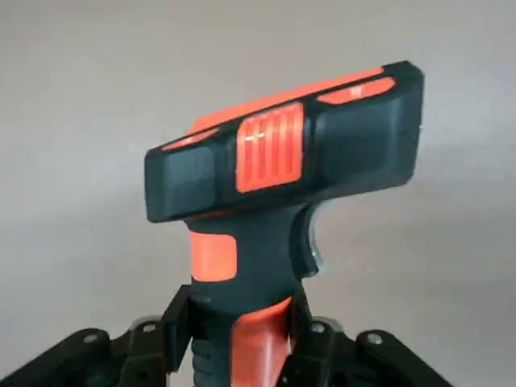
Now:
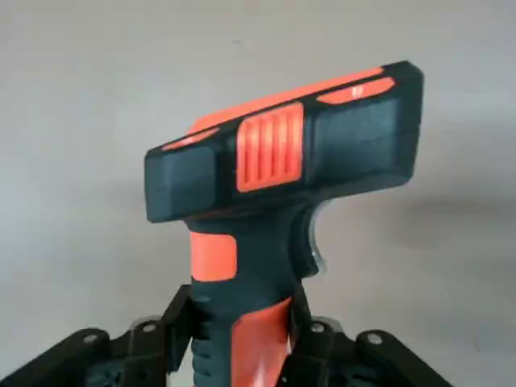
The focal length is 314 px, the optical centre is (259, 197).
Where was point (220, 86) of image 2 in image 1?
hidden
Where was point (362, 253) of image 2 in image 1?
[426, 269]
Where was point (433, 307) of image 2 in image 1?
[491, 303]
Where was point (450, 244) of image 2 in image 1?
[495, 248]
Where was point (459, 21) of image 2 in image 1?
[473, 74]
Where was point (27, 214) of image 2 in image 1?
[64, 298]
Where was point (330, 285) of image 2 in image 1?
[403, 303]
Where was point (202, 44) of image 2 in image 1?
hidden
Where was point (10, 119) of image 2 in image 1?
[33, 199]
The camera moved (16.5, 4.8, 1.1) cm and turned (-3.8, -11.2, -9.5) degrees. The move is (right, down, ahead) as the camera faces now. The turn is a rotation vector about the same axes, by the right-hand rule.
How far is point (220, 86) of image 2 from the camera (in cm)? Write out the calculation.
Same point in image 1: hidden, so can't triangulate
Depth by eye: about 38.5 cm
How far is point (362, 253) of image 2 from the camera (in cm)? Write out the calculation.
Same point in image 1: (426, 269)
Lens distortion: small
Without the rotation = (426, 269) rotated by (3.8, 11.2, 9.5) degrees = (496, 290)
Disparity in x = 496 - 362 = 134 px
Pixels from centre = 496 - 259 = 237 px
Depth = (focal length * move right - pixels from centre * move ahead) / disparity = (314 * 16.5 - 237 * 1.1) / 134 = (5181 - 260.7) / 134 = 4920.3 / 134 = 36.7 cm
